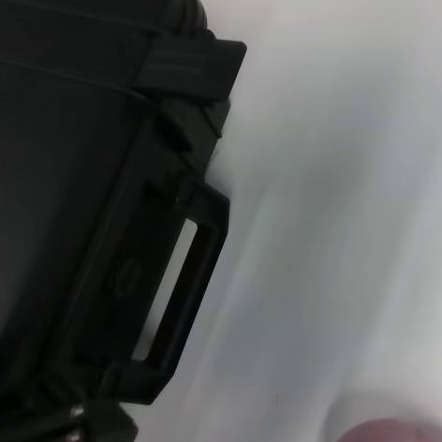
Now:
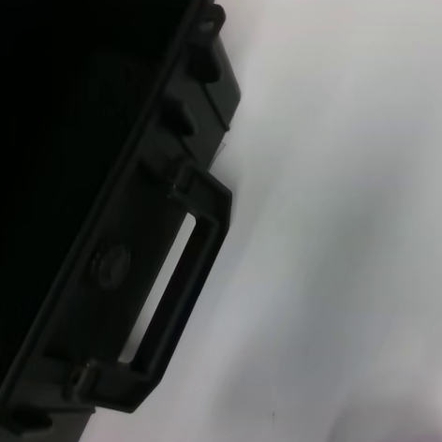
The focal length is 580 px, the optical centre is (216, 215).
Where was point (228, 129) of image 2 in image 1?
[220, 137]
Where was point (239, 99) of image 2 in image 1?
[229, 107]
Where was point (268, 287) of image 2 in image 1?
[266, 282]
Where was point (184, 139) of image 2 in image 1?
[184, 154]
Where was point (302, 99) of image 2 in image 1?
[288, 106]
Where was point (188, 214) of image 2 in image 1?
[188, 220]
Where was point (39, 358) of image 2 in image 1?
[68, 365]
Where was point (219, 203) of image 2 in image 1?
[219, 211]
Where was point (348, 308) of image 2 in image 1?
[340, 298]
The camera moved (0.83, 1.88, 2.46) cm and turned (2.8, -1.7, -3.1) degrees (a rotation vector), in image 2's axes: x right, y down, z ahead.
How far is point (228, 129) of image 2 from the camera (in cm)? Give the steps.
In image 1: (220, 137)
Lens distortion: small
With the camera's turn undone = (220, 137) rotated by (-2.8, 1.7, 3.1) degrees = (241, 166)
Disparity in y = 166 − 129 = 37 px
Pixels from centre = 166 − 215 = -49 px
Depth = (focal length × move down − pixels from centre × move ahead) ÷ disparity = (580 × 1.88 − (-49) × 2.46) ÷ 37 = (1090.4 − (-120.54)) ÷ 37 = 1210.94 ÷ 37 = 32.7 cm
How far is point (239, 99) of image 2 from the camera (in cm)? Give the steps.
In image 1: (229, 107)
Lens distortion: small
With the camera's turn undone = (229, 107) rotated by (-2.8, 1.7, 3.1) degrees = (251, 137)
Disparity in y = 137 − 99 = 38 px
Pixels from centre = 137 − 215 = -78 px
Depth = (focal length × move down − pixels from centre × move ahead) ÷ disparity = (580 × 1.88 − (-78) × 2.46) ÷ 38 = (1090.4 − (-191.88)) ÷ 38 = 1282.28 ÷ 38 = 33.7 cm
